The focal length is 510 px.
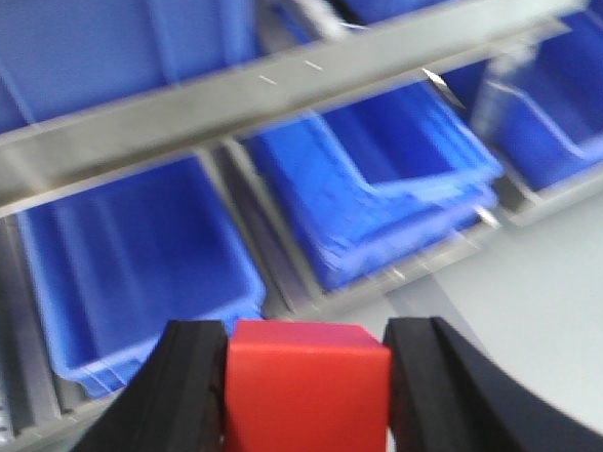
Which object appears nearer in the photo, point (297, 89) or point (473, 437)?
point (473, 437)

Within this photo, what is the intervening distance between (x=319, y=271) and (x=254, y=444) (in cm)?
82.1

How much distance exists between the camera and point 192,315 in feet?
3.069

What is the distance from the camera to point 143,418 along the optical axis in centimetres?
8.3

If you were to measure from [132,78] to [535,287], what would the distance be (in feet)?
3.306

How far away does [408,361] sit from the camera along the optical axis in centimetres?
9.9

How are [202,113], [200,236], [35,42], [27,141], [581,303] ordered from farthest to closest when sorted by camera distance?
[581,303] → [200,236] → [202,113] → [27,141] → [35,42]

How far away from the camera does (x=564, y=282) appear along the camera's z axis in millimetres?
1165

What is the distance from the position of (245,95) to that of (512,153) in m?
0.725

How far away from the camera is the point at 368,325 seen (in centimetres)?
112.8

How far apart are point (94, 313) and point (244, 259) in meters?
0.304

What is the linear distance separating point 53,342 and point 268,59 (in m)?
0.526

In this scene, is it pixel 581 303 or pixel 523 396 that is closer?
pixel 523 396

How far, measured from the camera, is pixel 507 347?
108.0cm

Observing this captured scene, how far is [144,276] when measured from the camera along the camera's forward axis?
97.5 cm

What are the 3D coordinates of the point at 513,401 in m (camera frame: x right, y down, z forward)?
(0.033, 0.028, 0.081)

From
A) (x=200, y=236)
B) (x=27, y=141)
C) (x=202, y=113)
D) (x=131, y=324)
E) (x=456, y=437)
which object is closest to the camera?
(x=456, y=437)

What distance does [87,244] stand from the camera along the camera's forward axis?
101.5cm

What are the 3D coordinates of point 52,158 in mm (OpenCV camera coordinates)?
(-242, -66, 496)

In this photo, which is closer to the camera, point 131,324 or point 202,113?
point 202,113

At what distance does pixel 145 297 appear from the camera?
37.37 inches

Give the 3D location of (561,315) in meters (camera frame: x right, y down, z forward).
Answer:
(0.566, 0.194, 1.118)

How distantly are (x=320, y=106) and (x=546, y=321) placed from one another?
791 millimetres
